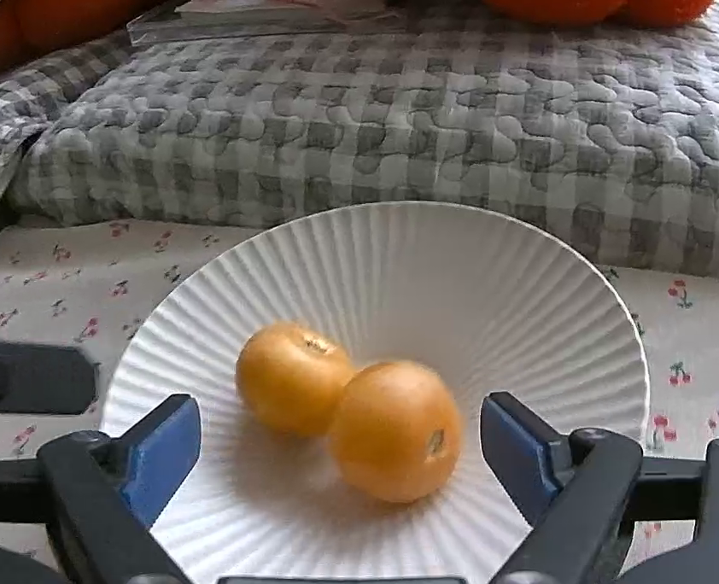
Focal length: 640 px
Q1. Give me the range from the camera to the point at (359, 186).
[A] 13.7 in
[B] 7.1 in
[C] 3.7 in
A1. A

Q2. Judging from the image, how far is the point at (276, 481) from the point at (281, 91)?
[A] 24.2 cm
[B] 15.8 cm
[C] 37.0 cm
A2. A

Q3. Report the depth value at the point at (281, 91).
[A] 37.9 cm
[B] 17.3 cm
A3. A

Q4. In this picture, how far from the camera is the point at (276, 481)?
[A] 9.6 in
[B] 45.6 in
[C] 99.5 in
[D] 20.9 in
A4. A

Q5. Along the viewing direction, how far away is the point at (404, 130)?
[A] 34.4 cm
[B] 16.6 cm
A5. A

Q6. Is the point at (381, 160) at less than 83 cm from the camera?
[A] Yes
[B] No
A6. A

